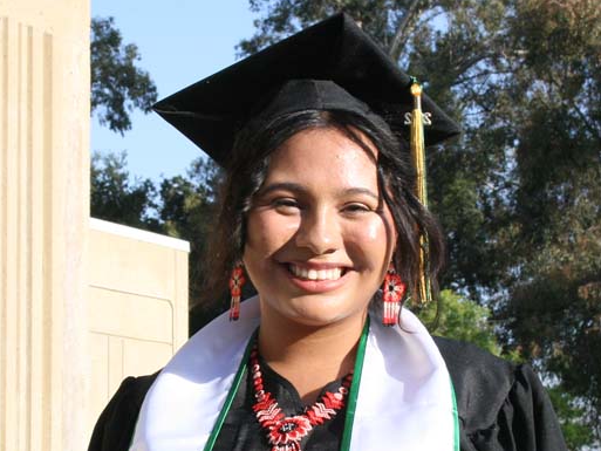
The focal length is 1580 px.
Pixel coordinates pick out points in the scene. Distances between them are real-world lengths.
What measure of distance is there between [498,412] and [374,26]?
30961 mm

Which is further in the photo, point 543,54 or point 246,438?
point 543,54

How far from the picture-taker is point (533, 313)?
29.4 m

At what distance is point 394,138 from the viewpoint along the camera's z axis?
2632 millimetres

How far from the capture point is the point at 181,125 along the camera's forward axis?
9.36ft

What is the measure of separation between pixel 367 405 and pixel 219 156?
63cm

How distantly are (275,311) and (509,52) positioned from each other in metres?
29.7

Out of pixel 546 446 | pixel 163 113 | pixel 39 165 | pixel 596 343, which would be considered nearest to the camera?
pixel 546 446

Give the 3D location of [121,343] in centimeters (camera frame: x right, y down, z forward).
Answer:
(-118, 78, 1035)

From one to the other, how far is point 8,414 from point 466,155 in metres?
25.6

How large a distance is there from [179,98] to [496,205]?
96.9 ft

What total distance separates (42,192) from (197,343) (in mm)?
4763

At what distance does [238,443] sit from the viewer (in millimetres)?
2429

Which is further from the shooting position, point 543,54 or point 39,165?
point 543,54

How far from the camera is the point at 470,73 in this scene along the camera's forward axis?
108 feet

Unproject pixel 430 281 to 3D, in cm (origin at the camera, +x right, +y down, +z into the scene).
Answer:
(22, 9, 264)

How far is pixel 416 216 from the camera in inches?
102

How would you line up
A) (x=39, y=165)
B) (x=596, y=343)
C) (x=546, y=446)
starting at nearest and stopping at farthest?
(x=546, y=446) → (x=39, y=165) → (x=596, y=343)

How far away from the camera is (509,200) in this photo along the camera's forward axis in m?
32.0

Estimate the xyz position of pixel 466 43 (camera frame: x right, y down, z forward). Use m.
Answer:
(3.39, -3.70, 32.76)

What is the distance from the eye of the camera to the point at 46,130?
7.40 metres

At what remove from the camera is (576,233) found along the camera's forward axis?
1180 inches
